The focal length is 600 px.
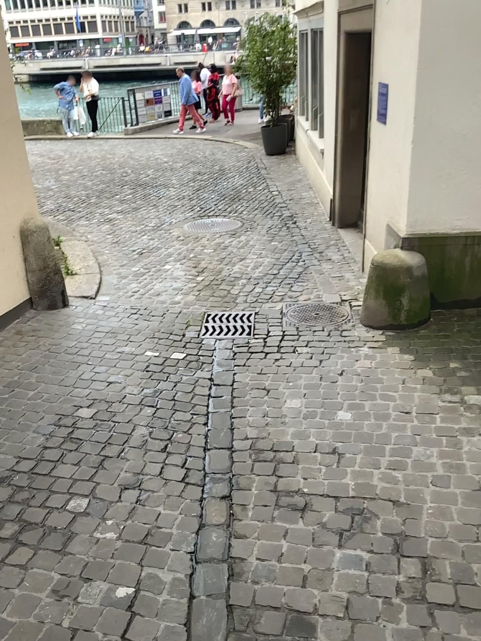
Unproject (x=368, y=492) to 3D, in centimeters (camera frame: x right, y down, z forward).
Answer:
(52, 70, 245)

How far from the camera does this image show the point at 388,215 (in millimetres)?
4621

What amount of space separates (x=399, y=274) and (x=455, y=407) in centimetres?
124

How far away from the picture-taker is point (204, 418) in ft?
10.2

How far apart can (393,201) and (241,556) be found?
315cm

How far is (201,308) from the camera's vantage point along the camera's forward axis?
4.67 metres

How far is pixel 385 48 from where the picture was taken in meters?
4.48

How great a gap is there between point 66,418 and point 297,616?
166 cm

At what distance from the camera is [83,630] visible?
1.87m

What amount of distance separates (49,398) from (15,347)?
2.67 feet

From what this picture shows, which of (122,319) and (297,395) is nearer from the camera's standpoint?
(297,395)

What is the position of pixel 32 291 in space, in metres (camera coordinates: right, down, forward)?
(-1.57, -0.22, 4.51)

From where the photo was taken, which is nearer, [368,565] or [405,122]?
[368,565]

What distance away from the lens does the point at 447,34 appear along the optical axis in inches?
141

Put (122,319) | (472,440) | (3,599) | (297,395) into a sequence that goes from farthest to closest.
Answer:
(122,319) > (297,395) > (472,440) > (3,599)

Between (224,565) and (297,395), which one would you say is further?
(297,395)

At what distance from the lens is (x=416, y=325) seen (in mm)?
4040

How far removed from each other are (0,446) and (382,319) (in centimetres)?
252

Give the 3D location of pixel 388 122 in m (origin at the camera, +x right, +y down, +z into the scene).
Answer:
(1.10, -1.48, 4.51)

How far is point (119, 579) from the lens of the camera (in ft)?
6.81

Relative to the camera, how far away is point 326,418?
120 inches

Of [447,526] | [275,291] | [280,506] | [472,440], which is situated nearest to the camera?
[447,526]

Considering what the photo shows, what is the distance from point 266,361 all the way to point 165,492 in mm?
1374
